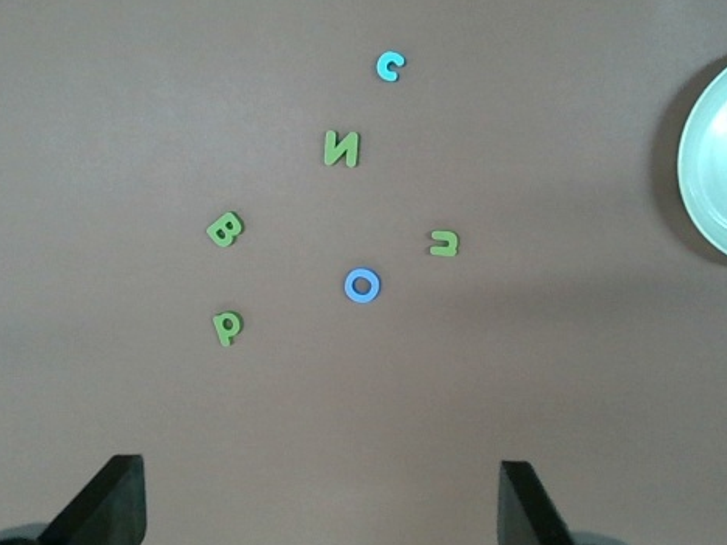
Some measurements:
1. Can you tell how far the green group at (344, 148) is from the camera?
21.6 in
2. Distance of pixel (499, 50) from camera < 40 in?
yes
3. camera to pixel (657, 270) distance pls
22.2 in
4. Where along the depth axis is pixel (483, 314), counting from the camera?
22.7 in
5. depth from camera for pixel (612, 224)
21.9 in
